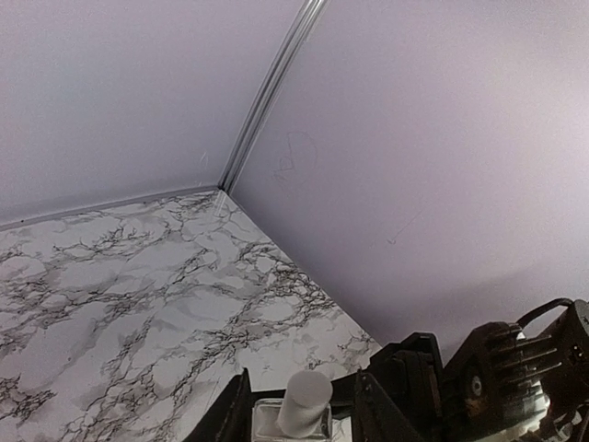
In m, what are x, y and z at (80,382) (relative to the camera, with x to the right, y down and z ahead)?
(-0.287, 0.203, 0.301)

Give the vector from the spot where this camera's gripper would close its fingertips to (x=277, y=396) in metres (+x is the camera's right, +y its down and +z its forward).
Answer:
(-0.012, 0.024, 0.035)

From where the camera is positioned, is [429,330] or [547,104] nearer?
[547,104]

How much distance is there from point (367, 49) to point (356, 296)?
0.550 meters

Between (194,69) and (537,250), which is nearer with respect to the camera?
(537,250)

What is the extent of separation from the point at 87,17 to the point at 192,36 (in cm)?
20.8

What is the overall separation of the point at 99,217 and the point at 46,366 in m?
0.323

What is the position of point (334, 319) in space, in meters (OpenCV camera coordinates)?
(0.072, 0.194, 0.633)

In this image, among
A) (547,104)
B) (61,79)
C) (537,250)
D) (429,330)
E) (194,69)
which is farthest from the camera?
(429,330)

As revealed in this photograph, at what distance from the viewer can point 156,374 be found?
371 millimetres

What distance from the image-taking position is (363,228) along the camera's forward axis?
2.182ft

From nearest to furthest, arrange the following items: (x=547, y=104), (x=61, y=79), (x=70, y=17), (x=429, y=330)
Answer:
(x=70, y=17) < (x=61, y=79) < (x=547, y=104) < (x=429, y=330)

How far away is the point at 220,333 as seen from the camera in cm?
48.0

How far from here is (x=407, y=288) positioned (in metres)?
0.631

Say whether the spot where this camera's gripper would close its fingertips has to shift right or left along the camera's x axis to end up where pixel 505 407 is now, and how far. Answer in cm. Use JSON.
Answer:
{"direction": "right", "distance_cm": 5.7}

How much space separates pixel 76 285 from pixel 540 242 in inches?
31.68

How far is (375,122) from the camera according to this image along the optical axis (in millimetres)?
601

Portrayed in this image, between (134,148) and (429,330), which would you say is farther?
(429,330)

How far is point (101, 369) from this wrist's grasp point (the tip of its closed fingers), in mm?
387

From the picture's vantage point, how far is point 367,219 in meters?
0.656

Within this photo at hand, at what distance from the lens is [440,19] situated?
473 millimetres

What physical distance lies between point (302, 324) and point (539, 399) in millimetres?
540

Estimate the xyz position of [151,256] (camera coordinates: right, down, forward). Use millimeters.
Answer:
(-276, 54, 530)

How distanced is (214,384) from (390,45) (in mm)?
690

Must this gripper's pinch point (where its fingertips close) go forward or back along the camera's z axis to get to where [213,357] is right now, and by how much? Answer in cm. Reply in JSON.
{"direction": "forward", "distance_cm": 34.6}

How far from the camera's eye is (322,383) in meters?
0.096

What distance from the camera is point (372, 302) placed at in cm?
68.0
